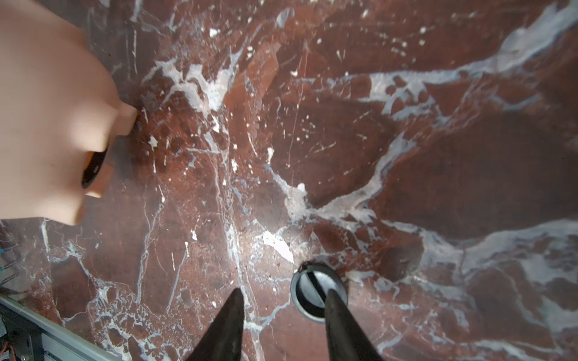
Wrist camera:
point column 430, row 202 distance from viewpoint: 11 centimetres.
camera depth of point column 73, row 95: 11 centimetres.
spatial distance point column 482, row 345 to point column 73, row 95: 25 centimetres.
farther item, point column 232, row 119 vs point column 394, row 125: Point column 232, row 119.
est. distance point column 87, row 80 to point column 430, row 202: 20 centimetres.
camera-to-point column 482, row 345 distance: 11 centimetres.
